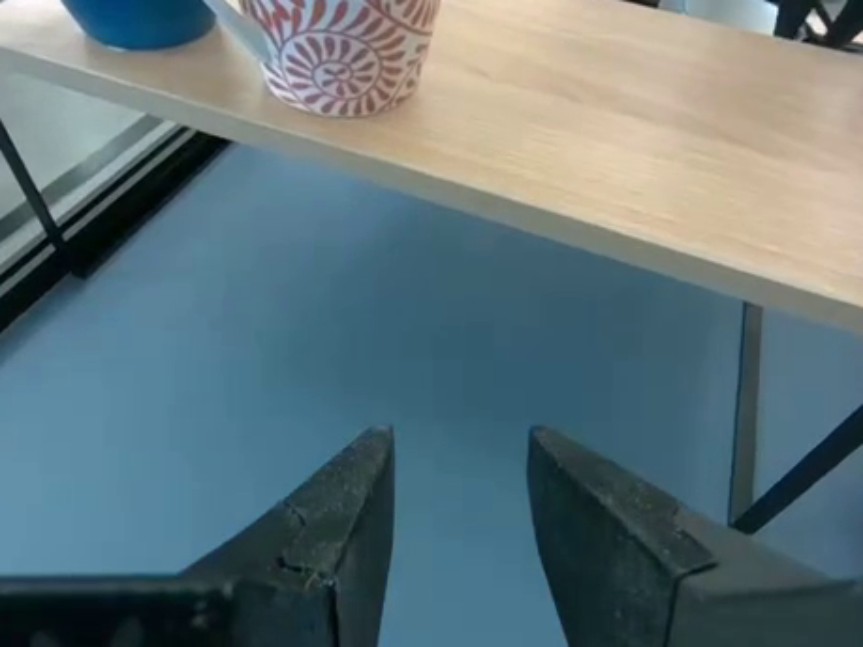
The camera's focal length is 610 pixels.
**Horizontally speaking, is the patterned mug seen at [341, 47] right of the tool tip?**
no

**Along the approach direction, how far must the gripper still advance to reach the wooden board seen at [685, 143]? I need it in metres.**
It's 0.16 metres.

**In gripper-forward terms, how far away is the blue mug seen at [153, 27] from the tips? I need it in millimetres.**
Estimated 183 millimetres.

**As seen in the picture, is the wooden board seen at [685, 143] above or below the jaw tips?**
The wooden board seen at [685, 143] appears above the jaw tips in the picture.

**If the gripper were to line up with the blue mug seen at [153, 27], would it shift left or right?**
I'm going with left.

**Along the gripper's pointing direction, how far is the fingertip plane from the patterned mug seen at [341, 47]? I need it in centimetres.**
Estimated 14 centimetres.

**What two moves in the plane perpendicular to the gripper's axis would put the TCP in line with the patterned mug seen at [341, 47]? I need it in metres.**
Shift 0.03 metres to the left and 0.08 metres up.

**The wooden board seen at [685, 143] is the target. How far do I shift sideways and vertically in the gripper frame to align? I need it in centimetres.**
The sideways and vertical offset from the gripper's axis to the wooden board seen at [685, 143] is 10 centimetres to the right and 5 centimetres up.

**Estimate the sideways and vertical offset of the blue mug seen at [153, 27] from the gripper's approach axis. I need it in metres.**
The in-plane displacement from the gripper axis to the blue mug seen at [153, 27] amounts to 0.12 metres to the left and 0.09 metres up.

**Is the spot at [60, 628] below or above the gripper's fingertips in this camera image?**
In the camera image, the spot at [60, 628] is below the gripper's fingertips.

